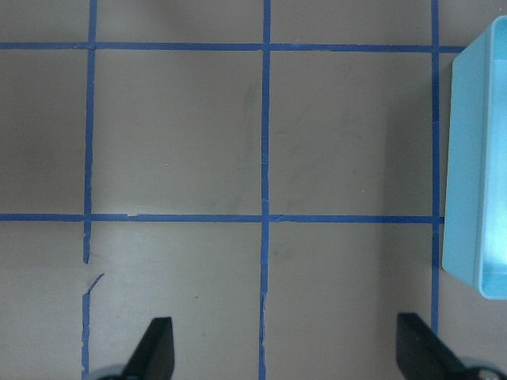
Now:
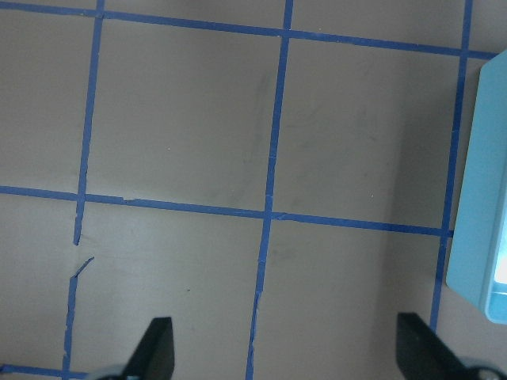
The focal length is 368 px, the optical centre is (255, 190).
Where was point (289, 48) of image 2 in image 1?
[271, 60]
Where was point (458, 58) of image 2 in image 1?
[430, 54]
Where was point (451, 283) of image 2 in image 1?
[447, 266]
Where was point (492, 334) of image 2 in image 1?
[493, 314]
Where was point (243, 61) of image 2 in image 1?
[229, 76]
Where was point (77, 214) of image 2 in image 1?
[85, 234]
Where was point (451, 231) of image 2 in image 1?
[441, 217]
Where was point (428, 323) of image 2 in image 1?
[430, 311]
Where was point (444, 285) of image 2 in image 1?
[441, 269]
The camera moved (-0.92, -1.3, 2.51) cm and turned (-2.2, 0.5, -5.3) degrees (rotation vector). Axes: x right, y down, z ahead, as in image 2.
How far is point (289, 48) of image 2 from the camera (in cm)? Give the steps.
Match in image 1: (271, 60)
Lens distortion: small
Corrected for the turn = (271, 60) rotated by (2.2, -0.5, 5.3) degrees = (281, 46)
Disparity in x = 281 - 289 = -8 px, too small to triangulate
Depth ≈ 48.4 cm
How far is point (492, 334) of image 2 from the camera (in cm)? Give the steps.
Match in image 1: (493, 314)
Lens distortion: small
Corrected for the turn = (493, 314) rotated by (2.2, -0.5, 5.3) degrees = (474, 319)
Disparity in x = 474 - 492 = -18 px
Pixels from centre = 474 - 255 = 219 px
Depth = (focal length · move right - pixels from centre · move ahead) / disparity = (368 · (-0.92) - 219 · 2.51) / (-18) = (-338.56 - 549.69) / (-18) = -888.25 / (-18) = 49.3 cm
